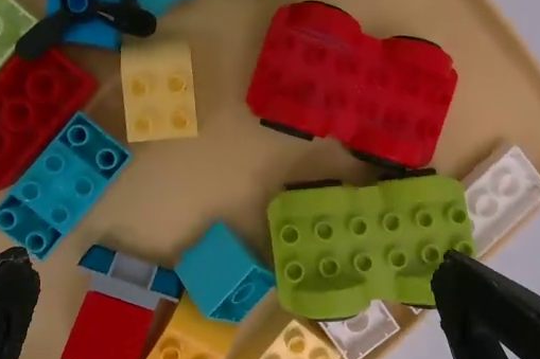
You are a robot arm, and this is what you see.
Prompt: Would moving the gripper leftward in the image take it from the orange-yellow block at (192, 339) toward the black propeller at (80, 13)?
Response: yes

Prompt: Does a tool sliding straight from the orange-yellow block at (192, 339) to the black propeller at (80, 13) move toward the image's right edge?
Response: no

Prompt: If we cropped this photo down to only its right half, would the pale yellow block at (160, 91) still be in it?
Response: no

